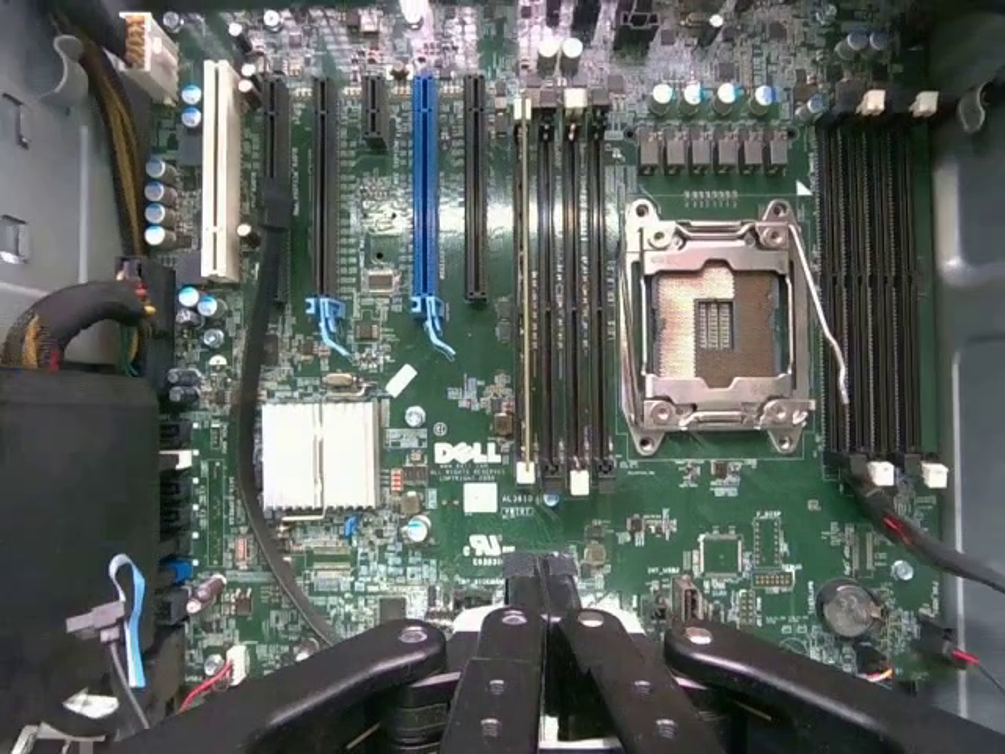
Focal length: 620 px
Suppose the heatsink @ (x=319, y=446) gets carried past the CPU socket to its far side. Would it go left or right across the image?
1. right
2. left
1

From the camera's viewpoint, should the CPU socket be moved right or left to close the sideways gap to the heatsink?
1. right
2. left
2

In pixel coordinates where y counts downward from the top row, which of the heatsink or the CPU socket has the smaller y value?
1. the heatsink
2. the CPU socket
2

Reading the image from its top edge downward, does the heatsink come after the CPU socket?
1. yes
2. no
1

